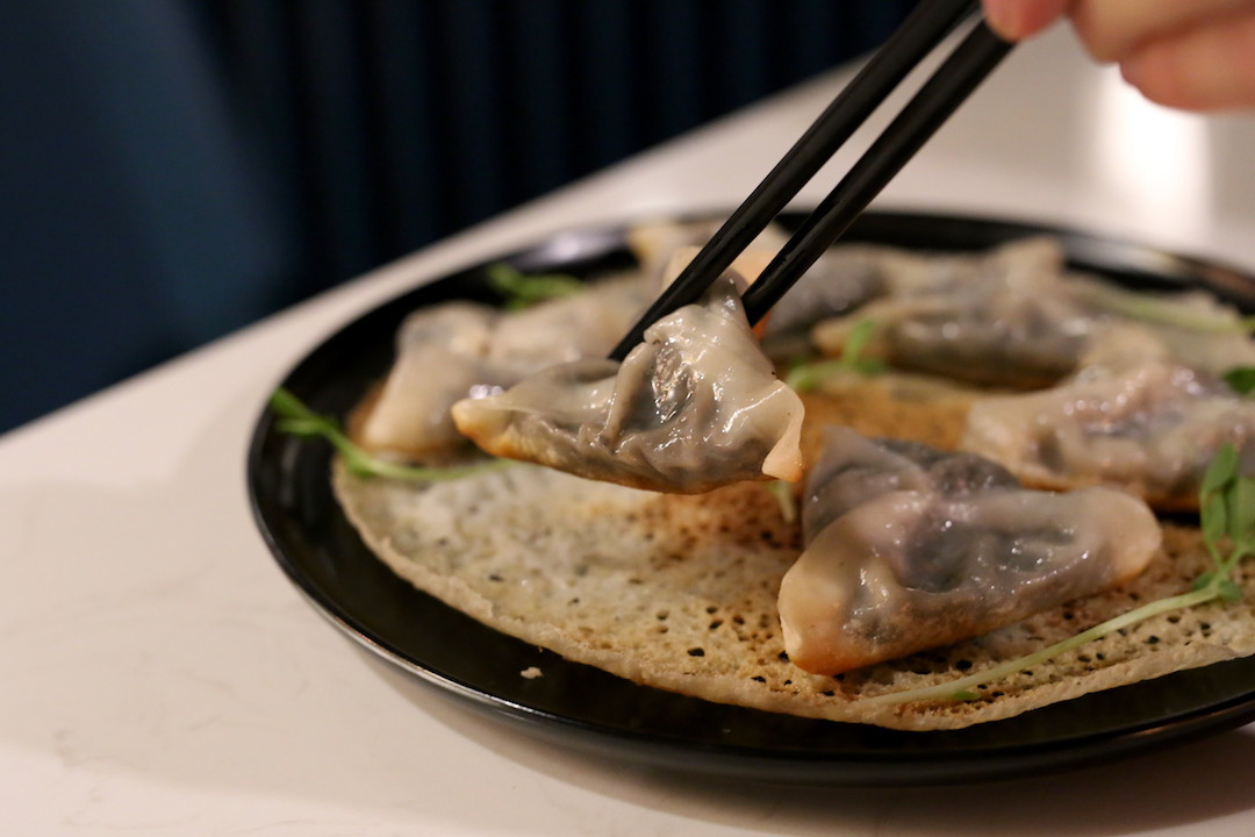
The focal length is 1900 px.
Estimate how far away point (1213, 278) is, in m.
0.525
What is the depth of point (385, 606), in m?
0.400
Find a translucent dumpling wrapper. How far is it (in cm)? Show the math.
Position in the image: (941, 552)
Endpoints: (783, 579), (1156, 522)
Apparent size = sqrt((1156 - 783)^2 + (579 - 522)^2) = 377 px
Actual size ≈ 7.8 cm
Distance = focal length * actual size / apparent size = 1900 * 7.8 / 377 = 39.3 cm
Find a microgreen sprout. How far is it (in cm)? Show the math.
Position in the image: (353, 453)
Endpoints: (270, 408), (511, 463)
Apparent size = sqrt((511 - 270)^2 + (463 - 408)^2) = 247 px
Actual size ≈ 6.0 cm
Distance = focal length * actual size / apparent size = 1900 * 6.0 / 247 = 46.2 cm
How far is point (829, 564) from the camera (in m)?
0.385
